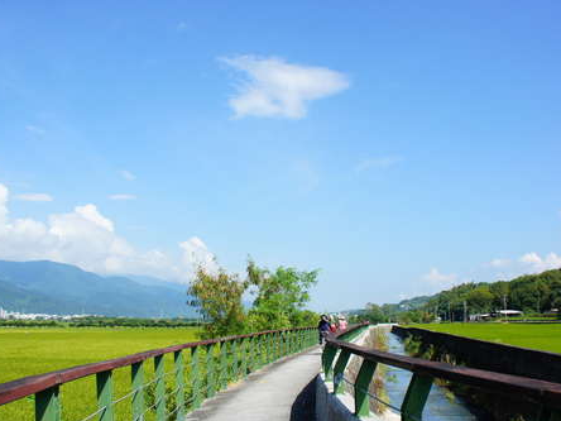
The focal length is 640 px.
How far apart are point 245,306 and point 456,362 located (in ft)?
35.7

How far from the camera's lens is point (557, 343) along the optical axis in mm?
35813

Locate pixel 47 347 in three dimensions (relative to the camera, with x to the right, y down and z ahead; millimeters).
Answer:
(-20303, 11928, 55846)

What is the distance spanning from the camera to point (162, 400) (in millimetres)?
7611

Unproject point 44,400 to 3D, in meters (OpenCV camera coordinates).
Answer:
(-1.37, 1.11, 3.73)

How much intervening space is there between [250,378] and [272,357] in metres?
5.03

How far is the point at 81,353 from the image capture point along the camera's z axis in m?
46.0

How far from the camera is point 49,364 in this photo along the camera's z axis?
3518 cm

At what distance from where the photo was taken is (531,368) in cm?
1814

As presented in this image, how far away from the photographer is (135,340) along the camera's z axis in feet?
215

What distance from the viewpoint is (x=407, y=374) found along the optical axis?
26759 millimetres

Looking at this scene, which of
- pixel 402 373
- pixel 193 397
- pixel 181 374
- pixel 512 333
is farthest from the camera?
pixel 512 333

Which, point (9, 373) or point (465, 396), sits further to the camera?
point (9, 373)

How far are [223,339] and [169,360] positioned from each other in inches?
1036

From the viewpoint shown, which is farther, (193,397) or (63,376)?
(193,397)

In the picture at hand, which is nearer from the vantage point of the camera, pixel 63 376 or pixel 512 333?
pixel 63 376

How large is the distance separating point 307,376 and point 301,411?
19.4ft

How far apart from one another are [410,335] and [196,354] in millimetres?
47431

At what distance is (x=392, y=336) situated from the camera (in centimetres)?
6746

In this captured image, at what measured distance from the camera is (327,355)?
930cm

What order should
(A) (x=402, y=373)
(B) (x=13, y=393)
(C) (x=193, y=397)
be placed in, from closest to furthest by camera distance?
(B) (x=13, y=393), (C) (x=193, y=397), (A) (x=402, y=373)

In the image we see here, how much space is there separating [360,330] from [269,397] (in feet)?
78.5

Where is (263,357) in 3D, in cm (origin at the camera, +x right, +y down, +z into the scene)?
(-51, 440, 1910)
